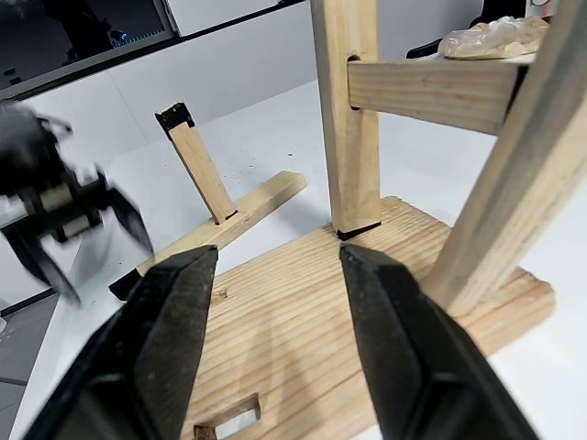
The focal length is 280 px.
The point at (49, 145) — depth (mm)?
194
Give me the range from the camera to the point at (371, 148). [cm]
19.1
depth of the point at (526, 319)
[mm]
140
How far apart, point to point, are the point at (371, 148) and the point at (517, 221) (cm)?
11.2
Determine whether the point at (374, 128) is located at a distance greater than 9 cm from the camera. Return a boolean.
True
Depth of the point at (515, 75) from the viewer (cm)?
9.0
